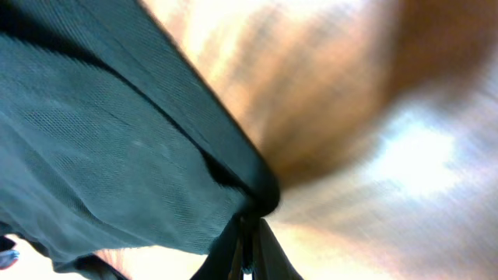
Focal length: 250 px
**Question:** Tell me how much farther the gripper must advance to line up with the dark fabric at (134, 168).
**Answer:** It's 0.018 meters.

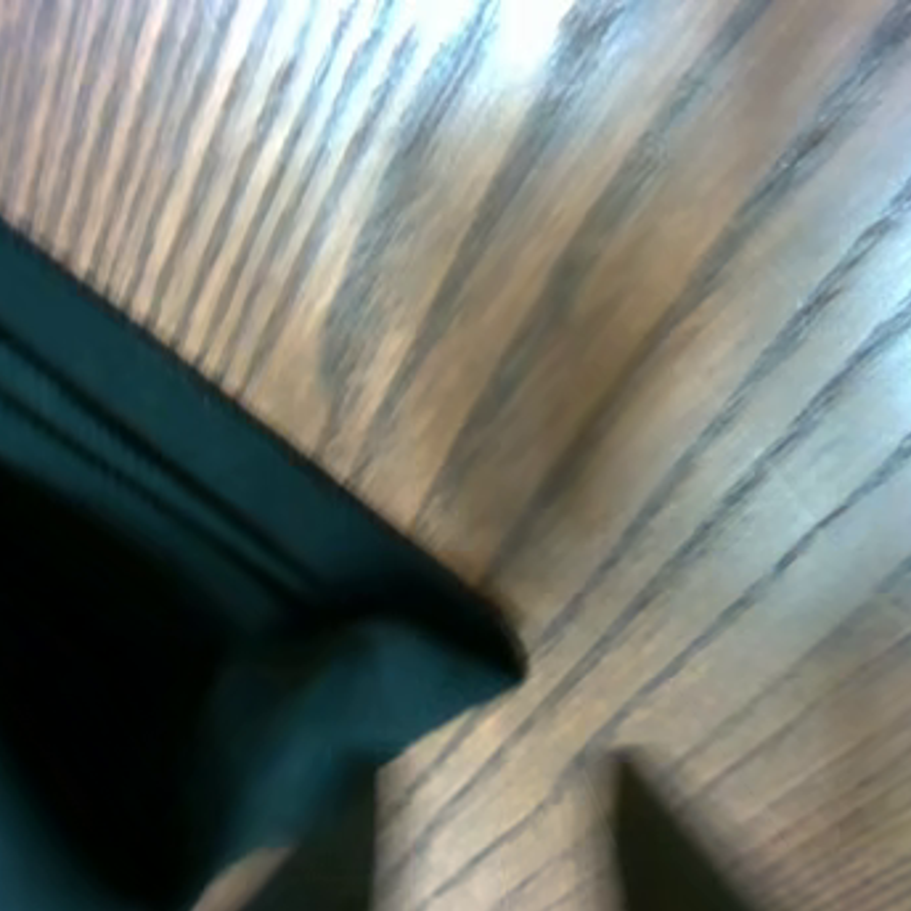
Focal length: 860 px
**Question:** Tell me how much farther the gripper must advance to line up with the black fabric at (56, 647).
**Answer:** It's 0.043 meters.

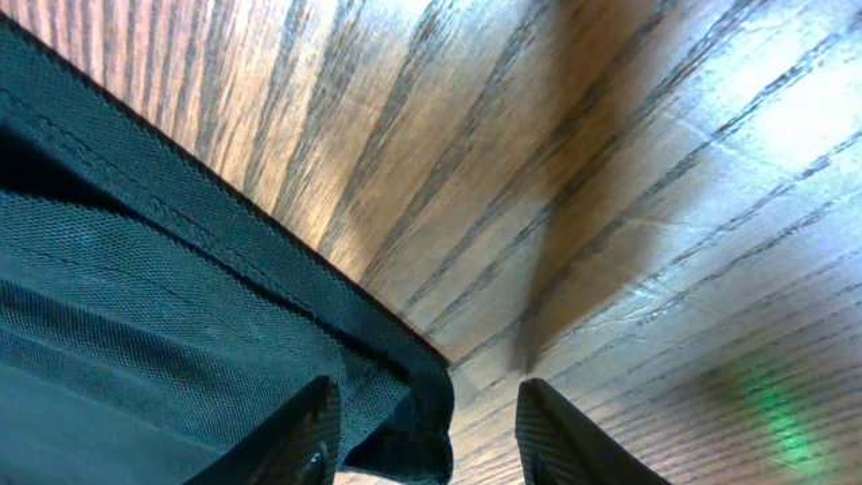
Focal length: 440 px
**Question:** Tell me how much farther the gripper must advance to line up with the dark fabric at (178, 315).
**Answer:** It's 0.015 meters.

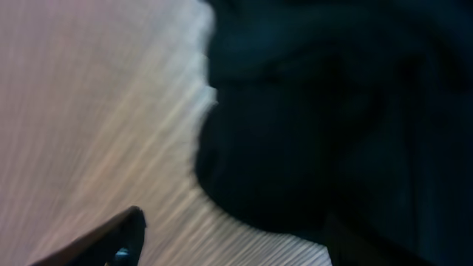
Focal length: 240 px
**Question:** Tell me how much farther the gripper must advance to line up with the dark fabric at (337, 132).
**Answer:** It's 0.029 meters.

